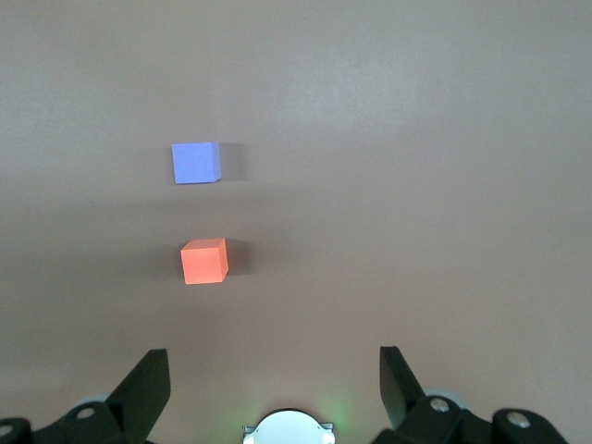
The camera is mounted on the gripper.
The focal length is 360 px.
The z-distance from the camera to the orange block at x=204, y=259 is 0.589 metres.
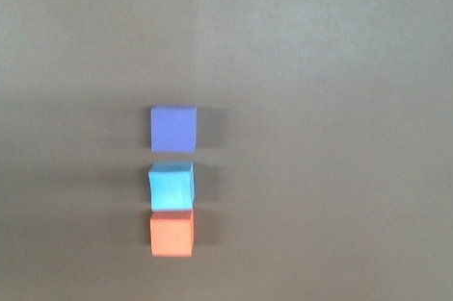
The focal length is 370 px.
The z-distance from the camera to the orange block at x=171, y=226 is 0.580 metres.
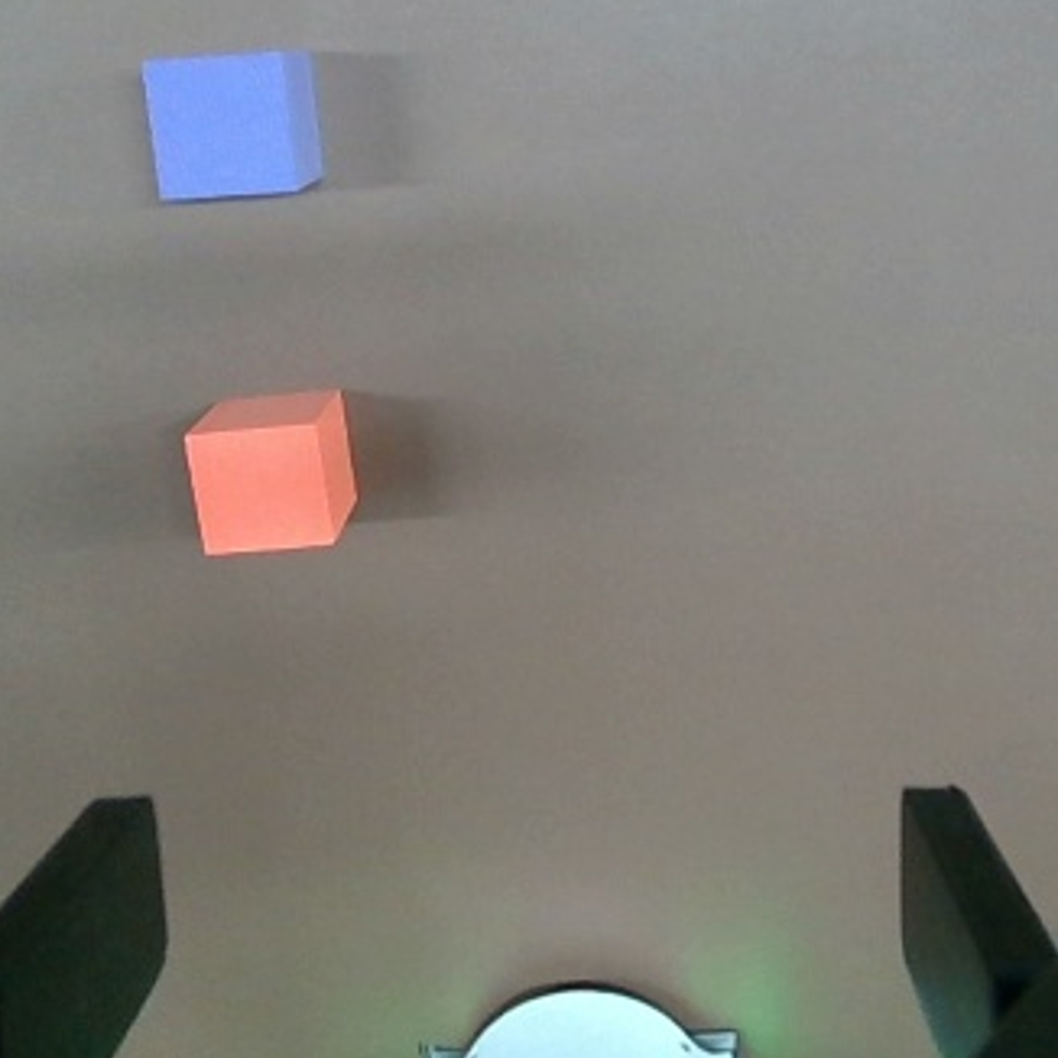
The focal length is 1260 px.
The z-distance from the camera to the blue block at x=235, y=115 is 0.546 metres.
